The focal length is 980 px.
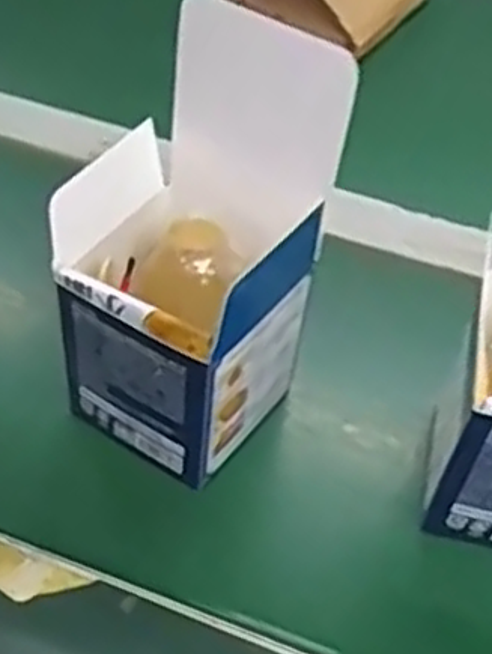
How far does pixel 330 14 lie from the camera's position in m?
0.71

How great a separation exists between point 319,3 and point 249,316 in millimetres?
363

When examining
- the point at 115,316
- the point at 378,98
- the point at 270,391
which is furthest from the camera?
the point at 378,98

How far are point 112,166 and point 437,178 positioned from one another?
446 mm

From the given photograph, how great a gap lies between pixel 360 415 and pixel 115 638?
0.595 ft

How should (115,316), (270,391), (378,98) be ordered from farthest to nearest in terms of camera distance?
(378,98) > (270,391) > (115,316)

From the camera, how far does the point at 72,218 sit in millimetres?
428

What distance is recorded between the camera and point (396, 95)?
78.8cm

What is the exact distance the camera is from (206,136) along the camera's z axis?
0.45 meters

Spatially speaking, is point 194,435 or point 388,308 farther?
point 388,308

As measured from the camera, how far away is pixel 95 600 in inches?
16.34

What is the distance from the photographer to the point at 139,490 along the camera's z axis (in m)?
0.56

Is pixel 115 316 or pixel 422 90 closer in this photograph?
pixel 115 316

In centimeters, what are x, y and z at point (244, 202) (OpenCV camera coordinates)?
(-0.2, -5.3, 44.9)

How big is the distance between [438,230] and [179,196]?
0.646 feet

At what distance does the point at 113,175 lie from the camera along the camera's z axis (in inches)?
17.39

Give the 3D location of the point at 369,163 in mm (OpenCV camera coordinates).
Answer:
(94, -123, 809)

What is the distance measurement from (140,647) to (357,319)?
0.643 ft

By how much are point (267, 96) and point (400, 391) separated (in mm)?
173

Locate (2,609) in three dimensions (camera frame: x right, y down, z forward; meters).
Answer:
(-0.106, 0.123, 0.410)

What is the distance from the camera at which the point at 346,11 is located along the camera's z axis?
0.70 m

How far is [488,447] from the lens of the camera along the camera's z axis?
0.41 m
